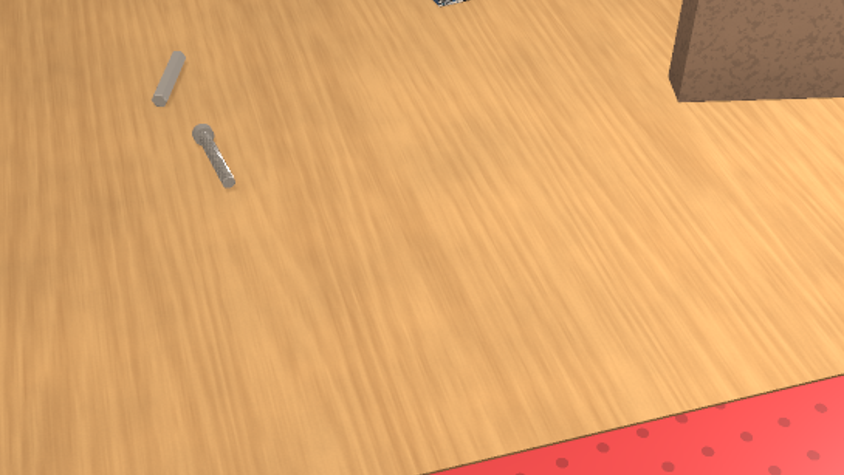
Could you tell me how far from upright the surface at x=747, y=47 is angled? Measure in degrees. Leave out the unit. 0
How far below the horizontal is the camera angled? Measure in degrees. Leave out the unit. 41
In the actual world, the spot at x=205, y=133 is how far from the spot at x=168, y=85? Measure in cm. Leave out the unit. 5
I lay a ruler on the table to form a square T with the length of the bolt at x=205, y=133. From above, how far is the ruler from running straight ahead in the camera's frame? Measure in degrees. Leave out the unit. 65
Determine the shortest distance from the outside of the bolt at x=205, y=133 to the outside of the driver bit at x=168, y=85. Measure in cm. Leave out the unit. 3
